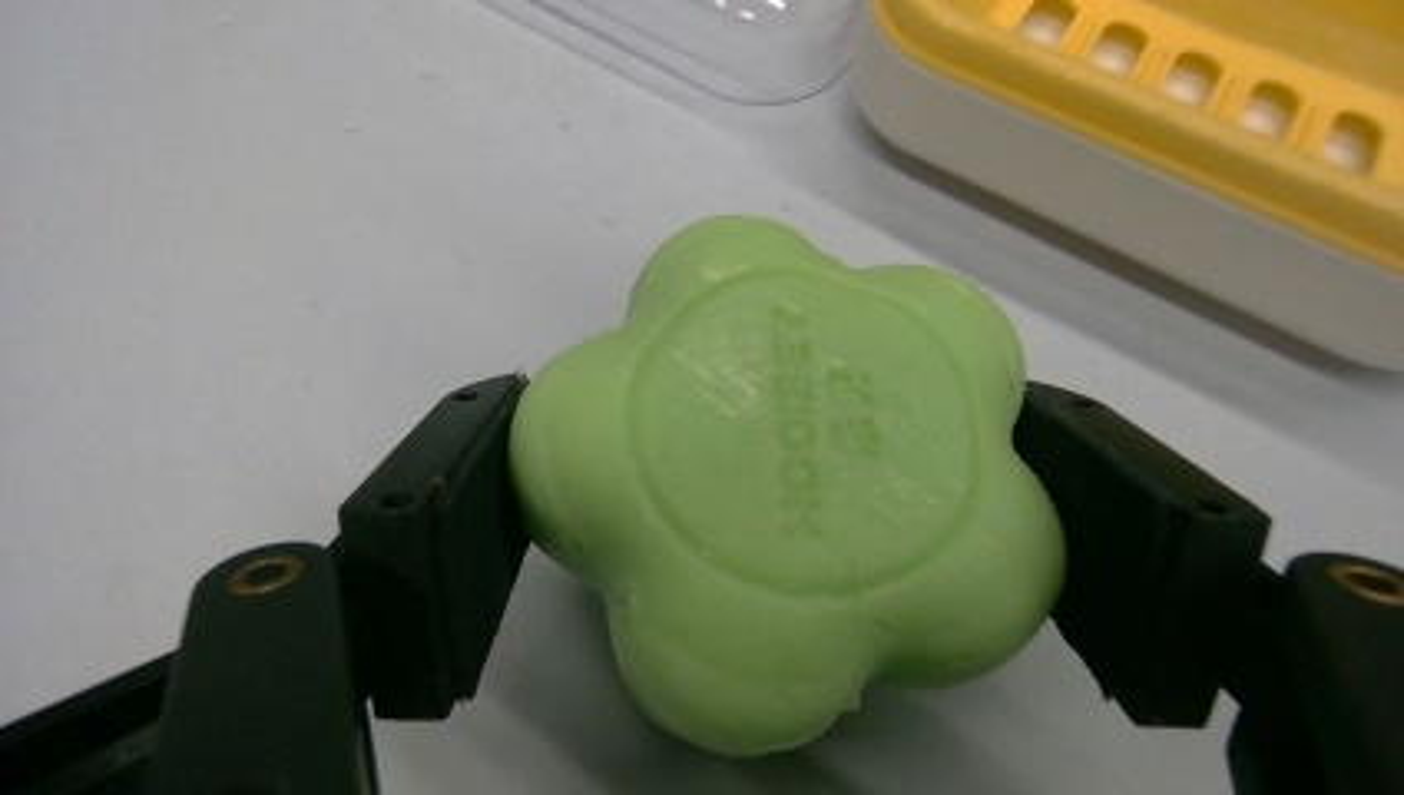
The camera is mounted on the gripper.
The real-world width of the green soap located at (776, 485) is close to 5.7 cm.
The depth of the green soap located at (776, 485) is 7.0 cm.
